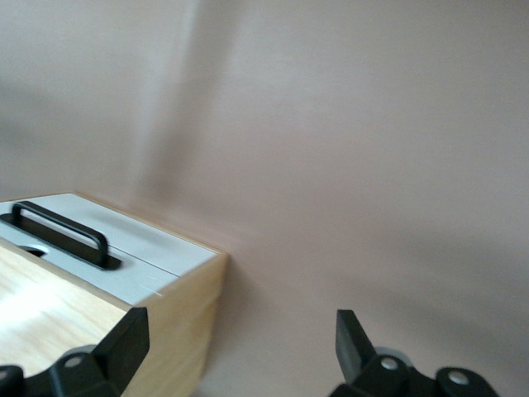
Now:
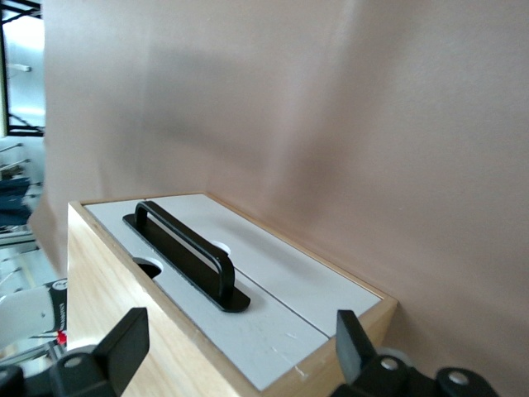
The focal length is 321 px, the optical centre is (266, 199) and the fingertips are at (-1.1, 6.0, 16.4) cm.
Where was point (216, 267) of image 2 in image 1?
[95, 242]
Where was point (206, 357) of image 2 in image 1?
[94, 295]
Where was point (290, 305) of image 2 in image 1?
[151, 262]
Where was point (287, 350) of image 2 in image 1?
[149, 285]
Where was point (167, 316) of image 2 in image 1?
[59, 277]
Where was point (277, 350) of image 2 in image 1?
[142, 286]
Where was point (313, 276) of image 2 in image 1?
[168, 244]
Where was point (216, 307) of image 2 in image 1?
[97, 268]
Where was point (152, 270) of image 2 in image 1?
[37, 253]
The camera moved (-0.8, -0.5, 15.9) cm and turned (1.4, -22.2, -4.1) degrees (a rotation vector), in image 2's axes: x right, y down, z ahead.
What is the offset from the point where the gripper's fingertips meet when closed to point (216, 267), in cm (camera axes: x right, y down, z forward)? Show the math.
Match in image 1: (95, 242)
Lens distortion: small
With the camera's turn undone = (95, 242) rotated by (-1.4, 22.2, 4.1) degrees = (230, 238)
Disparity in y = 238 - 267 = -29 px
Pixels from centre = 238 - 199 = 39 px
Depth = (focal length * move down - pixels from centre * move ahead) / disparity = (321 * (-0.5) - 39 * 15.9) / (-29) = (-160.5 - 620.1) / (-29) = -780.6 / (-29) = 26.9 cm
Right of the camera = (x - centre x) * depth / focal length = (216 - 266) * 26.9 / 321 = -4.2 cm
Down from the camera = (y - centre y) * depth / focal length = (267 - 199) * 26.9 / 321 = 5.7 cm
Offset = (right, down, depth) - fingertips = (-4.2, 5.7, 26.9) - (-1.1, 6.0, 16.4) = (-3.1, -0.3, 10.5) cm
Between the fingers? no
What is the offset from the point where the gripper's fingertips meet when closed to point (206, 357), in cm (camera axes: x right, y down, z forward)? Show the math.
Match in image 1: (94, 295)
Lens distortion: small
With the camera's turn undone = (94, 295) rotated by (-1.4, 22.2, 4.1) degrees = (226, 285)
Disparity in y = 285 - 357 = -72 px
Pixels from centre = 285 - 199 = 86 px
Depth = (focal length * move down - pixels from centre * move ahead) / disparity = (321 * (-0.5) - 86 * 15.9) / (-72) = (-160.5 - 1367.4) / (-72) = -1527.9 / (-72) = 21.2 cm
Right of the camera = (x - centre x) * depth / focal length = (206 - 266) * 21.2 / 321 = -4.0 cm
Down from the camera = (y - centre y) * depth / focal length = (357 - 199) * 21.2 / 321 = 10.4 cm
Offset = (right, down, depth) - fingertips = (-4.0, 10.4, 21.2) - (-1.1, 6.0, 16.4) = (-2.9, 4.4, 4.8) cm
Between the fingers? no
